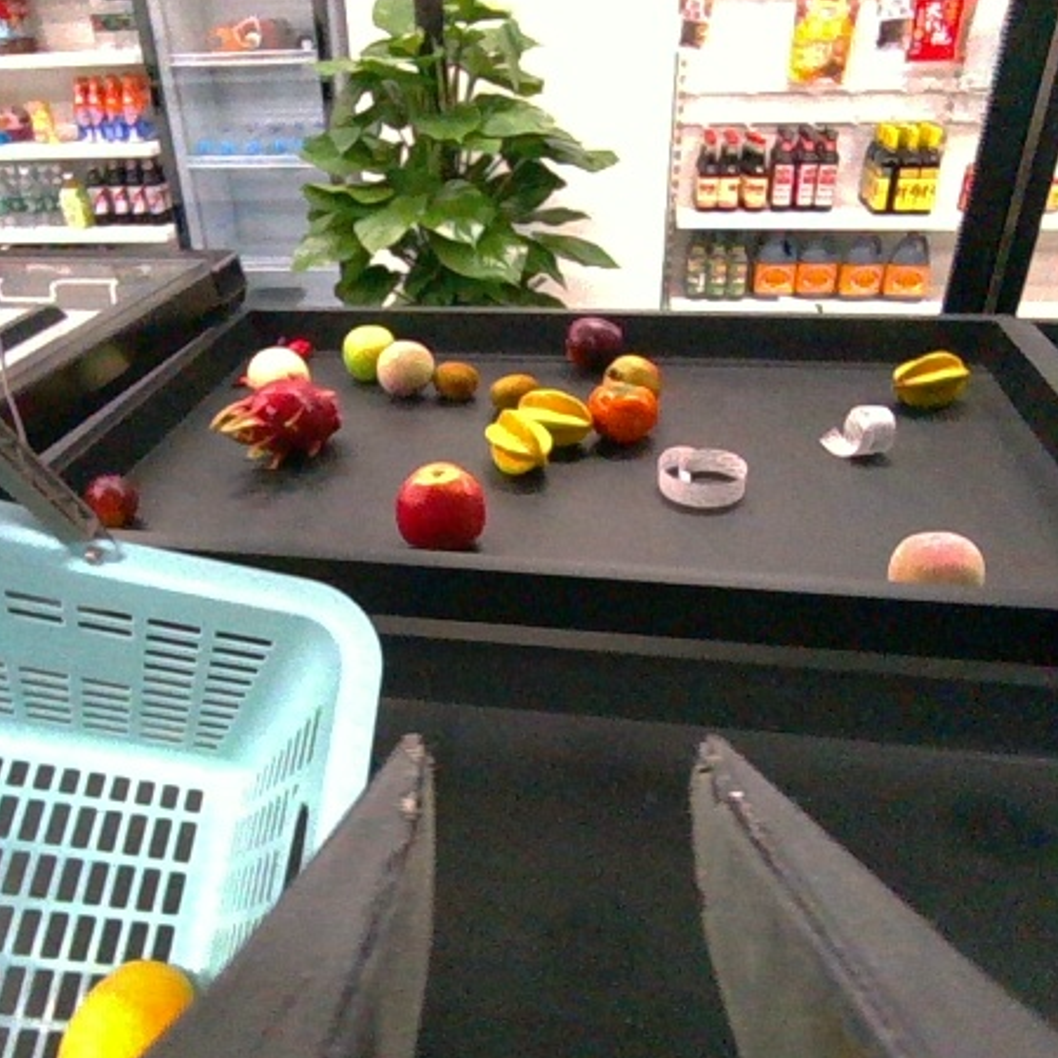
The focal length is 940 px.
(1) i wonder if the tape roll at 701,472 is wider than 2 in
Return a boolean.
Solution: True
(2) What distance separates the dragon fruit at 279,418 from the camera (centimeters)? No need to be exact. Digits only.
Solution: 114
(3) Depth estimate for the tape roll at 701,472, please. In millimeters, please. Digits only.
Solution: 1104
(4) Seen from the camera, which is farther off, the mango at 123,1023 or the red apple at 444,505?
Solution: red apple
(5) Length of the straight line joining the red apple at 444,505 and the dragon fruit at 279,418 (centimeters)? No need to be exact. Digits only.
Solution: 29
